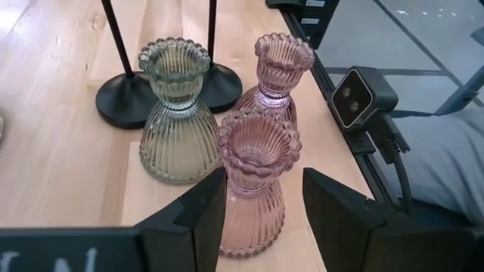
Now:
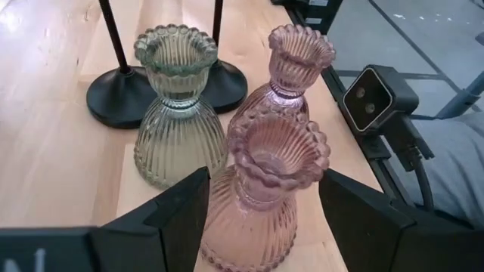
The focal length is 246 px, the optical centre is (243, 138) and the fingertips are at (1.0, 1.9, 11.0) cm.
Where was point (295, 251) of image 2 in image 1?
[282, 236]
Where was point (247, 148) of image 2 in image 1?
[232, 143]
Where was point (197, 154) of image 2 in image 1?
[195, 150]
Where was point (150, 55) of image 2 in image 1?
[151, 66]
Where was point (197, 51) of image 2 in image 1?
[192, 60]
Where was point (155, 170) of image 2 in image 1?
[158, 165]
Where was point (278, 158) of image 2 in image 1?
[261, 152]
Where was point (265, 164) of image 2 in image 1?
[250, 157]
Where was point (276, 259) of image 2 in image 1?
[264, 243]
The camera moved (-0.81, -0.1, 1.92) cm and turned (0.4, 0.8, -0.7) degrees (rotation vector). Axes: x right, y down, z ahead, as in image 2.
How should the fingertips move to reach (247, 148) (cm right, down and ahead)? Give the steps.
Same point in image 1: (232, 143)
Lens distortion: small
With the camera's turn undone = (232, 143) rotated by (-0.4, -0.8, 0.7) degrees = (228, 145)
Parallax in x = 228 − 247 = -19 px
Pixels from centre = 228 − 243 = -15 px
Depth = (focal length × move right − pixels from centre × move ahead) ÷ parallax = (246 × (-0.81) − (-15) × 1.92) ÷ (-19) = (-199.26 − (-28.8)) ÷ (-19) = -170.46 ÷ (-19) = 9.0 cm
Right of the camera = (x − centre x) × depth ÷ focal length = (247 − 243) × 9.0 ÷ 246 = 0.1 cm
Down from the camera = (y − centre y) × depth ÷ focal length = (148 − 138) × 9.0 ÷ 246 = 0.4 cm
From the fingertips = (right, down, depth) − fingertips = (0.1, 0.4, 9.0) − (1.0, 1.9, 11.0) = (-0.9, -1.5, -2.0) cm
Between the fingers? no
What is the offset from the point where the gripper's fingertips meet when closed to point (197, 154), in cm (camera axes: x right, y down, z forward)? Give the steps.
Same point in image 1: (195, 150)
Lens distortion: small
With the camera's turn undone = (195, 150) rotated by (-0.4, -0.8, 0.7) degrees = (191, 151)
Parallax in x = 191 − 197 = -6 px, too small to triangulate
Depth ≈ 15.6 cm
Right of the camera = (x − centre x) × depth ÷ focal length = (197 − 243) × 15.6 ÷ 246 = -2.9 cm
Down from the camera = (y − centre y) × depth ÷ focal length = (154 − 138) × 15.6 ÷ 246 = 1.0 cm
From the fingertips = (right, down, depth) − fingertips = (-2.9, 1.0, 15.6) − (1.0, 1.9, 11.0) = (-3.9, -0.9, 4.6) cm
Between the fingers? no
